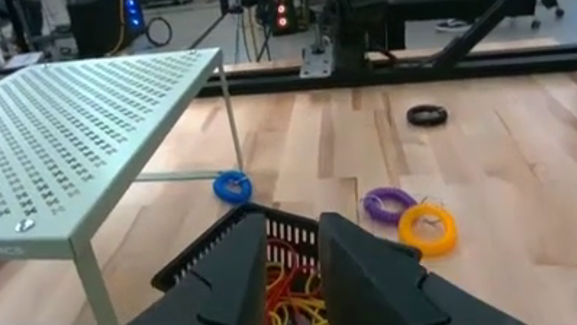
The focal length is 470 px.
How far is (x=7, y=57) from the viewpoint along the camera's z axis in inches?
169.74

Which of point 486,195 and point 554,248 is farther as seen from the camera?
point 486,195

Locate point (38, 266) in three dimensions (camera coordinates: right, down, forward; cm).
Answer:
(-24.0, 10.0, 43.3)

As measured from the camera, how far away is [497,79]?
73.4cm

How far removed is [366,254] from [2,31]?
521.6cm

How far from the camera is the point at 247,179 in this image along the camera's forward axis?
0.519m

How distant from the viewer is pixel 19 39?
4083 millimetres

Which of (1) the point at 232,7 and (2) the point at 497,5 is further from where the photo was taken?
(1) the point at 232,7

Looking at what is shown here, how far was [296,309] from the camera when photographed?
1.146 feet

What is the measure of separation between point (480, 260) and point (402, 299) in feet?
1.163

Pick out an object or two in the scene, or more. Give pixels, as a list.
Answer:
- black ring [426,113]
- purple ring [387,203]
- orange ring [428,224]

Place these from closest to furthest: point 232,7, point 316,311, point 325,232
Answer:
point 325,232 → point 316,311 → point 232,7

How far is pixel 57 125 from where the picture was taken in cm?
33.6

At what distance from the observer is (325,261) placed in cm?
9.8

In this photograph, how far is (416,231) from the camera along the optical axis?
0.429 meters

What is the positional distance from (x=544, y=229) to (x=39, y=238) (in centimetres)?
39.0

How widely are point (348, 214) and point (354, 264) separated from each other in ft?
1.262

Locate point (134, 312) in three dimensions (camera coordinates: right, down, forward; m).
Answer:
(-0.124, 0.120, 0.371)
